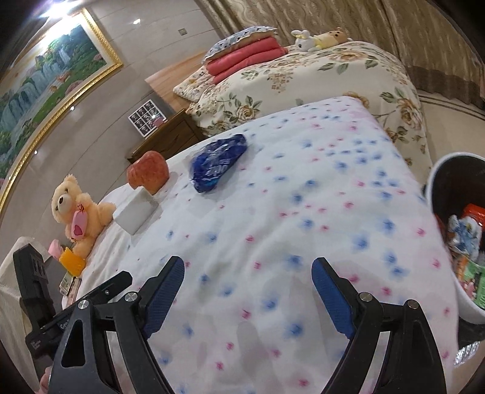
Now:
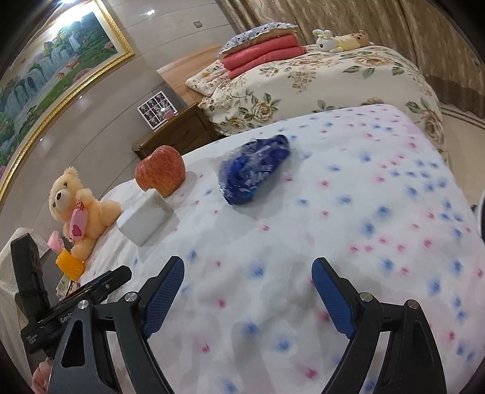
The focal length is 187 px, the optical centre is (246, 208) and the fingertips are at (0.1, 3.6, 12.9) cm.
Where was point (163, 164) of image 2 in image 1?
[149, 166]
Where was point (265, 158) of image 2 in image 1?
[222, 154]
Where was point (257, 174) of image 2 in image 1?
[216, 167]
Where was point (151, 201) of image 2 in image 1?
[140, 196]
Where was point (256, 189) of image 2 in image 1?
[218, 178]
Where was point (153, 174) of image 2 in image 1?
[141, 175]
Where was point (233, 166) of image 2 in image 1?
[196, 162]
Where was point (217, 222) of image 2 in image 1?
[189, 207]
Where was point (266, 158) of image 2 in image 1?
[223, 153]
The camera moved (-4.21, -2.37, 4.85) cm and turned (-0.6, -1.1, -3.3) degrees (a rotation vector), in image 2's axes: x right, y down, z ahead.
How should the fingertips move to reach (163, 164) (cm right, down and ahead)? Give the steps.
Same point in image 1: (149, 166)
Lens distortion: too large to triangulate
Depth by eye ≈ 26.8 cm
Right of the camera ≈ -13.0 cm
Down from the camera ≈ -6.8 cm
Offset = (right, down, depth) - fingertips = (-13.0, -6.8, 26.8) - (0.1, 3.6, 12.9) = (-13.1, -10.4, 13.9) cm
Would closing now pinch that exact spot? no
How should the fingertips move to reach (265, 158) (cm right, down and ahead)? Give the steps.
Same point in image 1: (222, 154)
Lens distortion: small
Without the rotation = (222, 154) rotated by (0.6, 1.1, 3.3) degrees = (229, 151)
Shift in x = 229 - 265 = -36 px
Pixels from centre = 229 - 246 = -17 px
Depth = (focal length * move right - pixels from centre * move ahead) / shift = (187 * (-4.21) - (-17) * 4.85) / (-36) = (-787.27 - (-82.45)) / (-36) = -704.82 / (-36) = 19.6 cm
Right of the camera = (x - centre x) * depth / focal length = (265 - 246) * 19.6 / 187 = 2.0 cm
Down from the camera = (y - centre y) * depth / focal length = (158 - 208) * 19.6 / 187 = -5.2 cm
Offset = (right, down, depth) - fingertips = (2.0, -5.2, 19.6) - (0.1, 3.6, 12.9) = (1.9, -8.8, 6.7) cm
Would closing now pinch that exact spot? no
